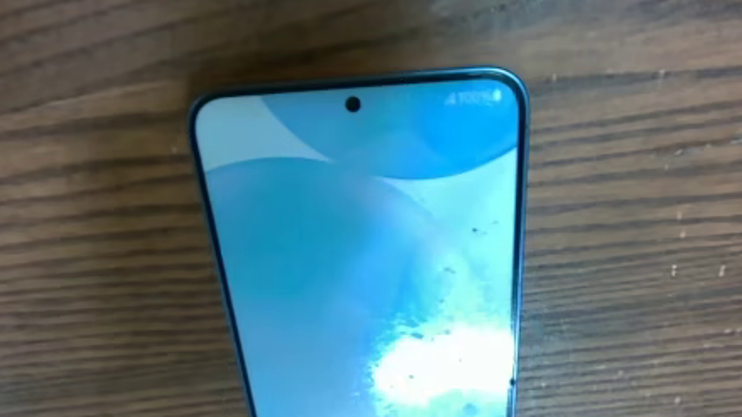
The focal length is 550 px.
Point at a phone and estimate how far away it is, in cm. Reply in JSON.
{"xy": [360, 169], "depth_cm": 12.0}
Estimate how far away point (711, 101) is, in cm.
12.7
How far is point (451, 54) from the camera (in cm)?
12.3
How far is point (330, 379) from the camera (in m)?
0.146
